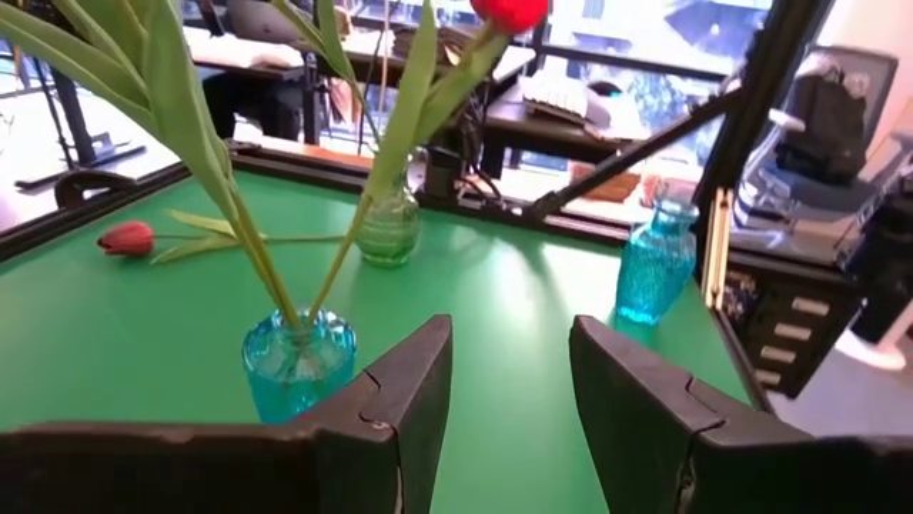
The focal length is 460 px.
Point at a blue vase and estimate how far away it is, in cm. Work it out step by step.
Pixel: (300, 364)
Endpoints: (246, 377), (355, 343)
Span in pixels = sqrt((355 - 246)^2 + (377 - 343)^2) = 114 px
Real span: about 6.8 cm
Distance = focal length * real span / span in pixels = 460 * 6.8 / 114 = 27.4 cm
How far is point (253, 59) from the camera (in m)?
2.011
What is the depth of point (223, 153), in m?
0.195
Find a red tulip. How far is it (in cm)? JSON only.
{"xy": [129, 240], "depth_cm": 47.7}
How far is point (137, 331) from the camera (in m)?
0.398
